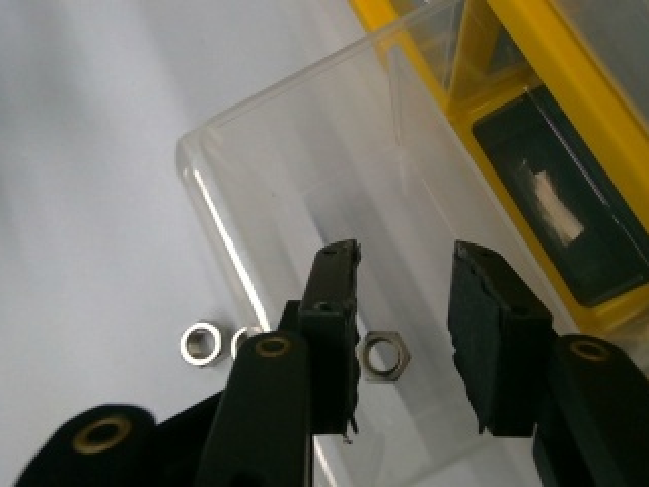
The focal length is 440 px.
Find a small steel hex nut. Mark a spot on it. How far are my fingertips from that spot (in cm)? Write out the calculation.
Where the fingertips would meet: at (395, 269), depth ≈ 11.2 cm
Small steel hex nut: at (378, 337), depth ≈ 18.3 cm
Ahead = object depth − fingertip depth = 18.3 − 11.2 = 7.1 cm
Right of the fingertips ≈ -0.1 cm
Down from the fingertips ≈ 3.3 cm
Distance = √(ahead² + right² + down²) = √(7.1² + (-0.1)² + 3.3²) = 7.8 cm
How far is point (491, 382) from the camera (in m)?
0.08
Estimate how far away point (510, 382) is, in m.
0.08
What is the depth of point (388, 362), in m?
0.19
